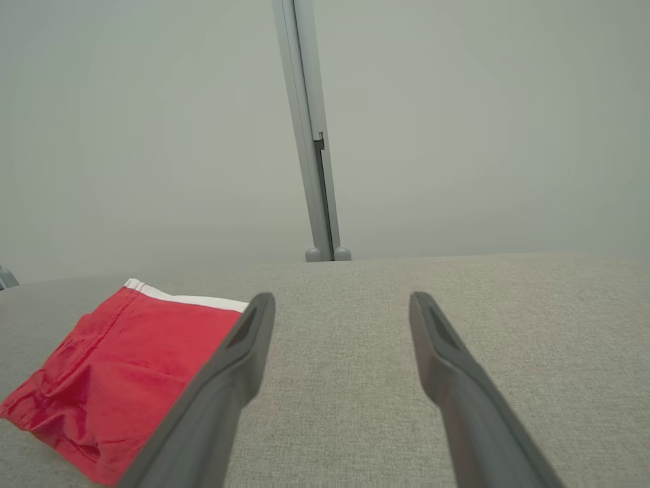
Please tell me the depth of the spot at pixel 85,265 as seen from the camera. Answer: I'd say 37.6 inches.
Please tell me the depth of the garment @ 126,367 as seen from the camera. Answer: I'd say 9.5 inches.
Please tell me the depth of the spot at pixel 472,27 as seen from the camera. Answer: I'd say 23.1 inches.
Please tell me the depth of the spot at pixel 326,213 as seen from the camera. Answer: I'd say 31.5 inches.
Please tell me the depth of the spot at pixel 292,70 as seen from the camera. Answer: I'd say 26.3 inches.
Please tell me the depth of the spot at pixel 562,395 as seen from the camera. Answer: I'd say 8.9 inches.
